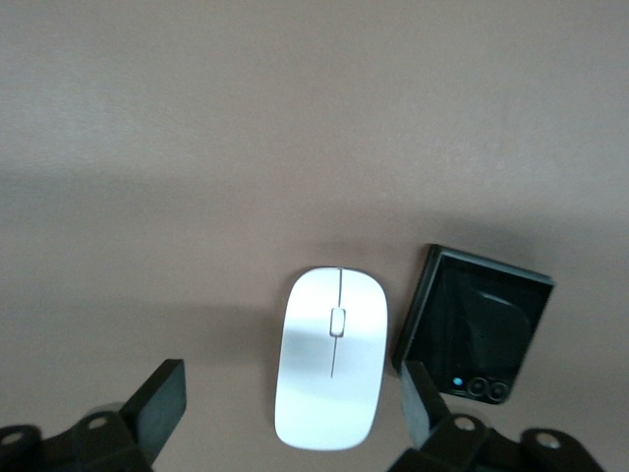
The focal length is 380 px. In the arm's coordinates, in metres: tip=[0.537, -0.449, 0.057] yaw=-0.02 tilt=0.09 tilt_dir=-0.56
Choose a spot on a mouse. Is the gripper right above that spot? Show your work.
Mouse: pixel (333, 357)
Spot straight below the gripper: (292, 347)
Gap right in the image ≈ 0.022 m
Gap up in the image ≈ -0.006 m
Image right, in the arm's axes = (cos(yaw), sin(yaw)) = (cos(-0.02), sin(-0.02)) = (1.000, -0.020)
Image up, in the arm's axes = (-sin(yaw), cos(yaw)) = (0.020, 1.000)
Move = gap right * image right + gap up * image up = 0.022 * (1.000, -0.020) + (-0.006) * (0.020, 1.000) = (0.022, -0.006) m
New position = tip + move = (0.537, -0.449) + (0.022, -0.006) = (0.559, -0.455) m
Distance to move = sqrt(0.022^2 + (-0.006)^2) = 0.023 m
Lined up (within 0.02 m)? 0.023 >= 0.02, so no
